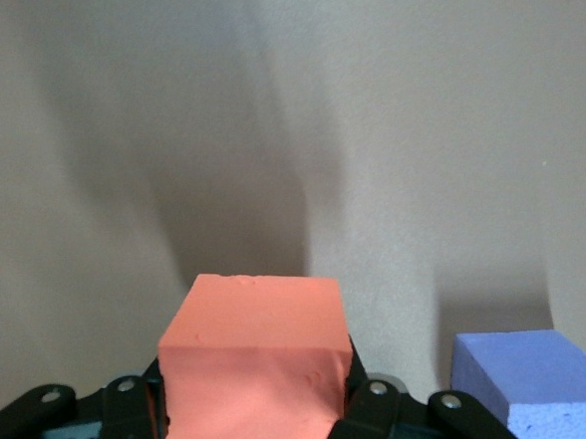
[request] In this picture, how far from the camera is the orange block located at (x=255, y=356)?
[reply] 117 mm
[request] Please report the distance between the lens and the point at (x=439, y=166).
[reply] 203 mm
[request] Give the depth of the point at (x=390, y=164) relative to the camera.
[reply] 203 mm
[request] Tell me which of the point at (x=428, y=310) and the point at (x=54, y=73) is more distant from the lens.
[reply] the point at (x=428, y=310)
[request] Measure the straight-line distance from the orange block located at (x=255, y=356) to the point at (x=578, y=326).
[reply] 209 mm
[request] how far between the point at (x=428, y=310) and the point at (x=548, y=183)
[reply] 94 mm
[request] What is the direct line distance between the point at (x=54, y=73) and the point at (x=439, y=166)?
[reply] 204 mm
